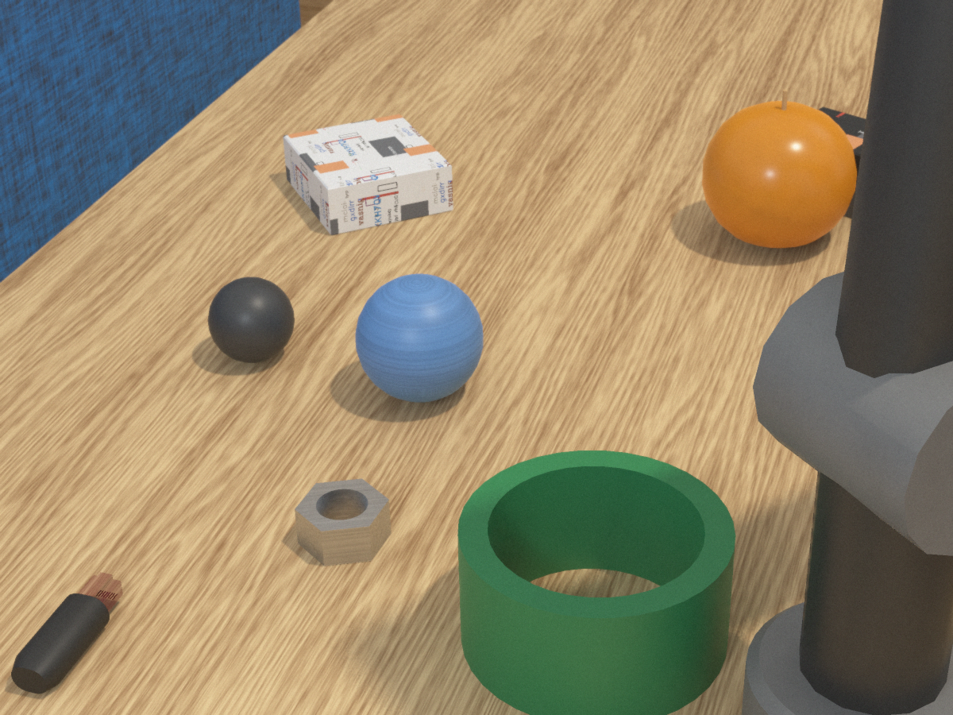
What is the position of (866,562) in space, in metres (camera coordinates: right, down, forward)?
(0.115, 0.060, 0.491)

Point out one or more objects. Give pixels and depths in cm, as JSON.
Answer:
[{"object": "ball", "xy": [419, 338], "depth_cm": 70.7}]

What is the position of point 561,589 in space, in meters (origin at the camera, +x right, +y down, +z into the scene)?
(0.032, 0.088, 0.629)

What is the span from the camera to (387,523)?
655 millimetres

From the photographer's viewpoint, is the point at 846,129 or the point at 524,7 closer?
the point at 846,129

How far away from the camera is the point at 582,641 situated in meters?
0.546

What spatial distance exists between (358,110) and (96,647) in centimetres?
50.5

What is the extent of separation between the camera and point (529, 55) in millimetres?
1108

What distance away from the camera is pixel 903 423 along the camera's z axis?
45.0 cm

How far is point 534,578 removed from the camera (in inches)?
24.97

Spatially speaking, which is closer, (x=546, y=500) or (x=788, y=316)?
(x=788, y=316)

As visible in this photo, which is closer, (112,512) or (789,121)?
(112,512)

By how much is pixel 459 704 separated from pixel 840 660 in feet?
0.448

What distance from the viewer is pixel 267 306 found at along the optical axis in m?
0.754

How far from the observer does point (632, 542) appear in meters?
0.628

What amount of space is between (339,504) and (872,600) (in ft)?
0.786

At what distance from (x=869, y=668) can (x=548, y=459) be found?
6.09 inches

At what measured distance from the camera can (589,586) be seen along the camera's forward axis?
24.81 inches
